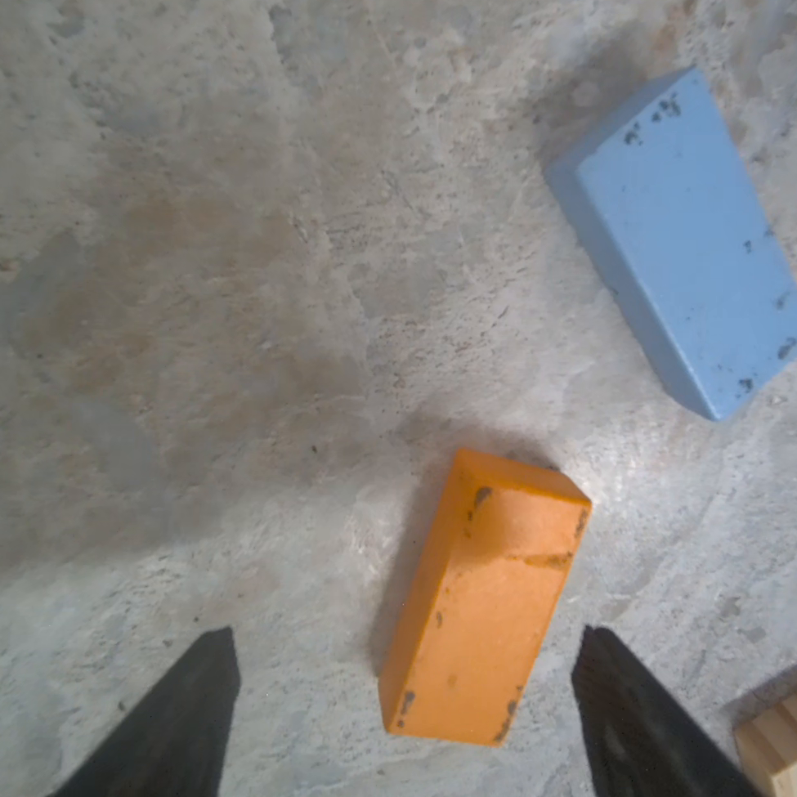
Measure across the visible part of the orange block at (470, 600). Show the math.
Real span: about 3.0 cm
Edges: (413, 581), (547, 627)
Span in pixels = sqrt((547 - 413)^2 + (627 - 581)^2) = 142 px
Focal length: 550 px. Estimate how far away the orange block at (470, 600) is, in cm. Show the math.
Distance from the camera = focal length * real span / span in pixels = 550 * 3.0 / 142 = 11.6 cm
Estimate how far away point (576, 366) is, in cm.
12.3
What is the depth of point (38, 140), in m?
0.09
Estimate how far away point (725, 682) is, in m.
0.15
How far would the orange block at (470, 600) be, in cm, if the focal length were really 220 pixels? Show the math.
Distance from the camera = focal length * real span / span in pixels = 220 * 3.0 / 142 = 4.6 cm
